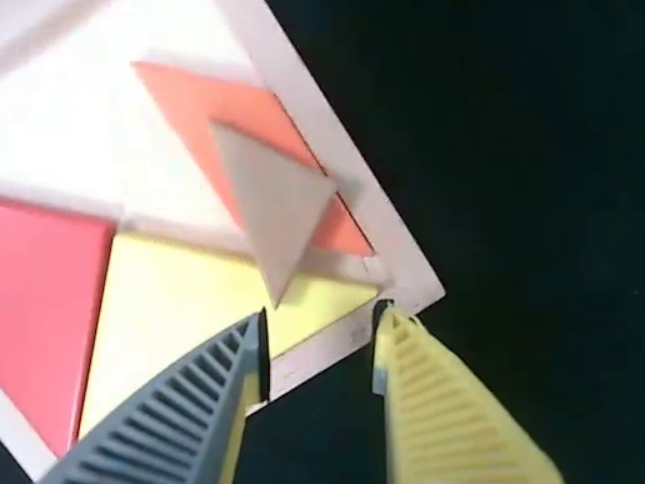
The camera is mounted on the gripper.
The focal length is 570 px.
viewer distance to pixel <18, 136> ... 14.1 centimeters.
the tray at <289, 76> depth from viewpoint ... 14.0 centimeters.
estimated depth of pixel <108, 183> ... 14.5 centimeters.
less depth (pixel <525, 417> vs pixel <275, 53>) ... Pixel <275, 53>.
